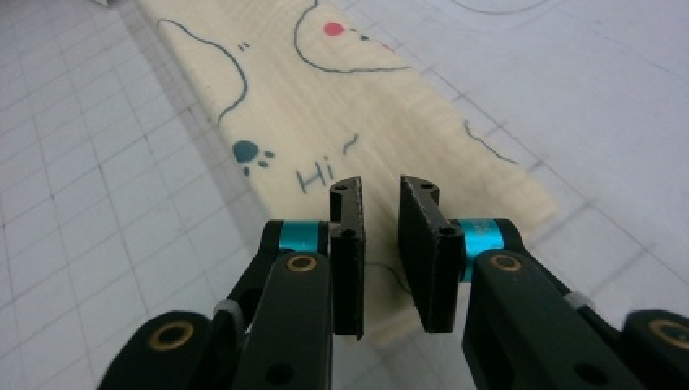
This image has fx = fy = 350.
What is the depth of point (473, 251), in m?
0.074
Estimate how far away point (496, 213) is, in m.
0.096
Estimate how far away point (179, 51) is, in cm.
17.4
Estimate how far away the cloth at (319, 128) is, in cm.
13.6
